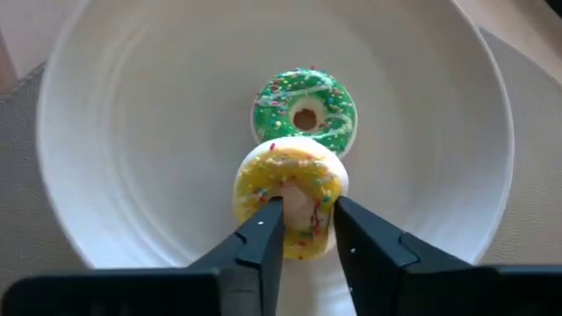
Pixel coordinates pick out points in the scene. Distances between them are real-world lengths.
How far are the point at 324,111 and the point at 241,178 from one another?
51 millimetres

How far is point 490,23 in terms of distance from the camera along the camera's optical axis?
0.18 meters

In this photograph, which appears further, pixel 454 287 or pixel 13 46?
pixel 13 46

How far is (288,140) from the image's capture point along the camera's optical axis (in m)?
0.10

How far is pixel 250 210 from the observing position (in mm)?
104

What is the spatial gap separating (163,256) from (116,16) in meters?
0.11

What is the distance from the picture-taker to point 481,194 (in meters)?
0.12

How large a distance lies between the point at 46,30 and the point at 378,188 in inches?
7.77

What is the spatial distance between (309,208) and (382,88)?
0.09m

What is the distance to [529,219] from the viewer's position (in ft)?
0.48

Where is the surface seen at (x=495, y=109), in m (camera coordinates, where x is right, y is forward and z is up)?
(0.094, 0.125, 0.022)

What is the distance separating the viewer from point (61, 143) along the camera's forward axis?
11.0cm

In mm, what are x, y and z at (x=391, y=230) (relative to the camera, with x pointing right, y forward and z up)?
(29, 75, -19)

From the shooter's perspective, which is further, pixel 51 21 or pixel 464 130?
pixel 51 21

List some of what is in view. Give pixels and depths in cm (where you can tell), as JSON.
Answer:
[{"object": "green-iced donut", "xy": [306, 111], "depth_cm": 13.3}, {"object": "ring", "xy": [306, 223]}, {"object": "yellow-iced donut", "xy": [290, 190], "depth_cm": 10.1}]

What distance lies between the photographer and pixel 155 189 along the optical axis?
127 mm

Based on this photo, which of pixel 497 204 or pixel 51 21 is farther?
pixel 51 21

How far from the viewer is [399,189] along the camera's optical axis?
13.4cm
